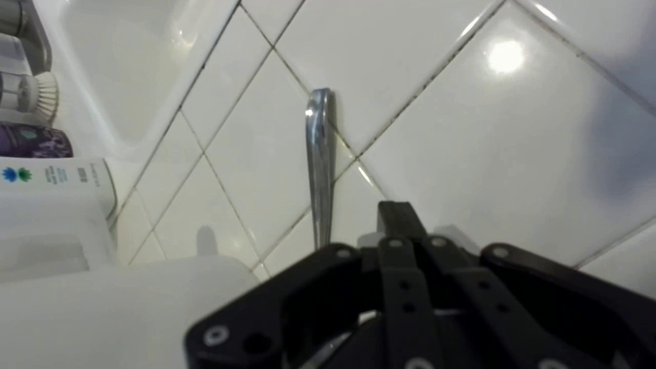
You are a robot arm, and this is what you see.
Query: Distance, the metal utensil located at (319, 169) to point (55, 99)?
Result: 489 mm
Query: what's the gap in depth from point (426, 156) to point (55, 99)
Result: 326 mm
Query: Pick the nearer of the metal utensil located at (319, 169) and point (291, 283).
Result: Point (291, 283)
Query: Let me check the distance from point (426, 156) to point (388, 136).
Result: 25 mm
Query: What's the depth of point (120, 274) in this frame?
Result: 236 mm
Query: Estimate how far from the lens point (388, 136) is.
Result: 214 mm
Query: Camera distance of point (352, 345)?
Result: 86 mm
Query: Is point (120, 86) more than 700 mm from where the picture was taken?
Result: Nope
